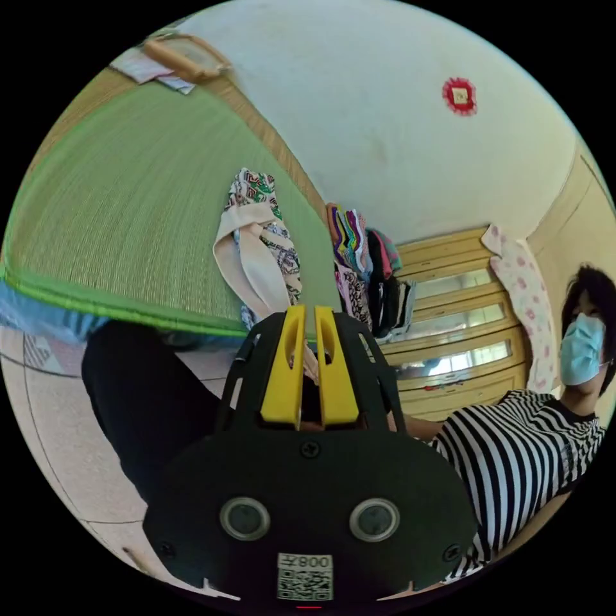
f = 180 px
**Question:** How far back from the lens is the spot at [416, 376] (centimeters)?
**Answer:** 205 cm.

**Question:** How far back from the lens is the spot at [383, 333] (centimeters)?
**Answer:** 176 cm.

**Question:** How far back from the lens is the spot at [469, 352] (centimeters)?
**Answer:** 171 cm.

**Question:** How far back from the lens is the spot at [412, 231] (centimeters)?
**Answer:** 188 cm.

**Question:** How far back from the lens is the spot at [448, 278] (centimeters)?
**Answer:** 191 cm.

